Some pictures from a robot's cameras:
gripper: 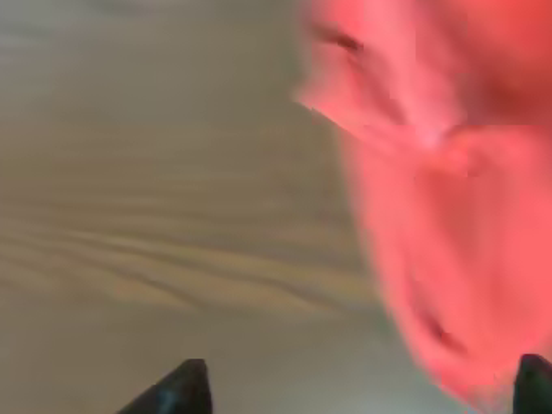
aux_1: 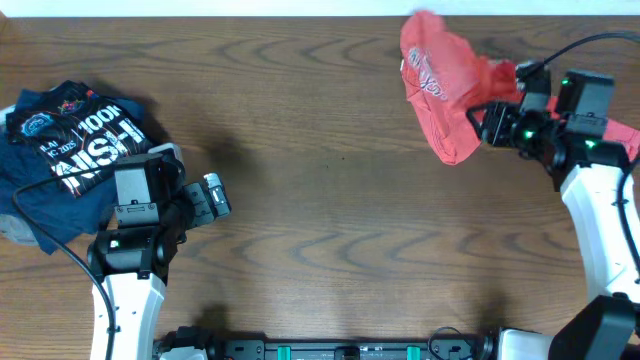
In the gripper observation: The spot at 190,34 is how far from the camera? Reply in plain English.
The depth of the spot at 190,34 is 38.9cm.
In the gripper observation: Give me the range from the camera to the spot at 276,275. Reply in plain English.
The camera sees the spot at 276,275 at a depth of 30.9cm.
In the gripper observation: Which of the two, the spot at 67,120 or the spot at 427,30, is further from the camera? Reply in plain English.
Comparing the spot at 427,30 and the spot at 67,120, the more distant object is the spot at 67,120.
